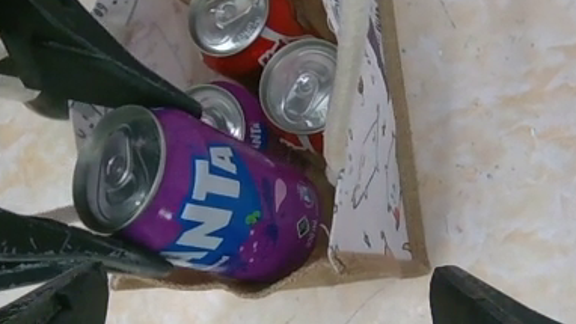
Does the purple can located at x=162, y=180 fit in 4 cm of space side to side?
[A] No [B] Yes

A

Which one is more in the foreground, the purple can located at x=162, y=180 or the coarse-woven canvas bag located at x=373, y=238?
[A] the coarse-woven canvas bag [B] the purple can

B

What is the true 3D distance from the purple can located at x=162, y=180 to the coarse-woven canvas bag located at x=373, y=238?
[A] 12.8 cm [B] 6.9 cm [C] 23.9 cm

A

